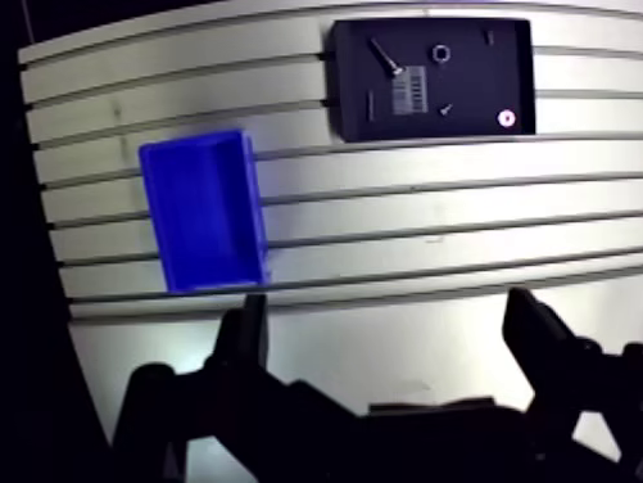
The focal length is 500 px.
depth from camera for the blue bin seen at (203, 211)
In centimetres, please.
53.3

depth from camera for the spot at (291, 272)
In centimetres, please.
56.1

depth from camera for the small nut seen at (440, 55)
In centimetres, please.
48.4

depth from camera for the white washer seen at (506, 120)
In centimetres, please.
50.4

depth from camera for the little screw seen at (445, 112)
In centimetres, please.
50.2

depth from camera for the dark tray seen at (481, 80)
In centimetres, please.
49.2

